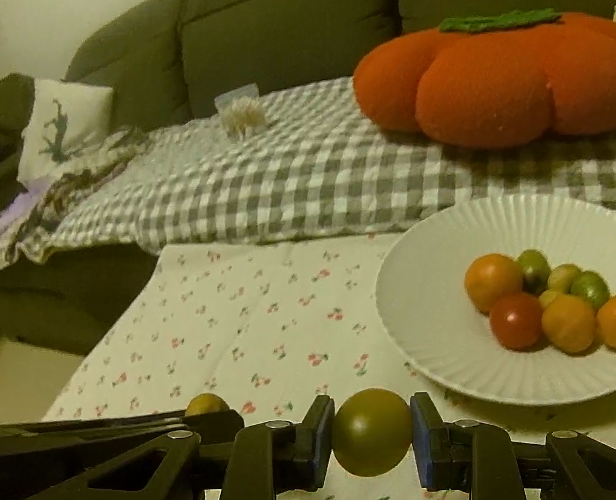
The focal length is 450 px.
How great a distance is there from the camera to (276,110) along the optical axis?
79.8 centimetres

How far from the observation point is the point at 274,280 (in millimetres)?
429

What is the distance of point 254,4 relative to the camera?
940 mm

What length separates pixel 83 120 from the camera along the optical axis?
1.13 m

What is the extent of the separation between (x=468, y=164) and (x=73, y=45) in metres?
1.58

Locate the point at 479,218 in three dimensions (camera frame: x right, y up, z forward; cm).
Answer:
(13.6, 2.7, 34.1)

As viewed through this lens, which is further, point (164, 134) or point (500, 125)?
point (164, 134)

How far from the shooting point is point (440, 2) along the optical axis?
766 mm

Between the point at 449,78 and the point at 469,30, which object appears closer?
the point at 449,78

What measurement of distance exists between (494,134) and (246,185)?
27.5cm

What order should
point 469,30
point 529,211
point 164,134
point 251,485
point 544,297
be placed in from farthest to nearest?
point 164,134 > point 469,30 > point 529,211 > point 544,297 > point 251,485

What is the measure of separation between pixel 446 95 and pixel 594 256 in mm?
186

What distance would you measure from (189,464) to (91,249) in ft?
2.20

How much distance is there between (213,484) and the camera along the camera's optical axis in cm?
8.7

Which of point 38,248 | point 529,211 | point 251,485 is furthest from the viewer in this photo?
point 38,248

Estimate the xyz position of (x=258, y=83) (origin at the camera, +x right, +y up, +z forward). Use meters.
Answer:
(-0.120, 0.382, 0.979)

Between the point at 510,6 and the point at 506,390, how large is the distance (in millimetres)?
769

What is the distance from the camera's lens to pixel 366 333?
0.32 meters

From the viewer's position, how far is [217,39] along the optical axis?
1.01 m

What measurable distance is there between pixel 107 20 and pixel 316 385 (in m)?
1.51

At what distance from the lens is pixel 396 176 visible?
42.6cm

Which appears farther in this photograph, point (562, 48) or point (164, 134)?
point (164, 134)

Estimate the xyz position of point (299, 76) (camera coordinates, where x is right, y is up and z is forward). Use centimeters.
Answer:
(-2.8, 37.6, 92.6)
